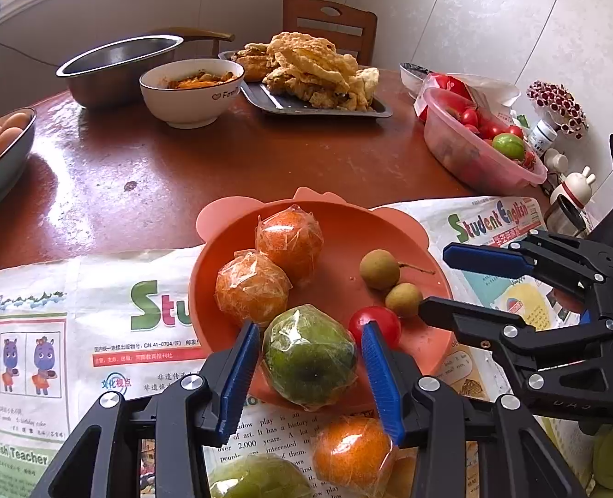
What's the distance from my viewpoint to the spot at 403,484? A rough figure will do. 10 cm.
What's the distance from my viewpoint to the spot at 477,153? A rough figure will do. 27 cm.
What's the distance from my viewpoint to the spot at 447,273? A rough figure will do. 21 cm.
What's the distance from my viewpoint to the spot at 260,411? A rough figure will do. 13 cm.
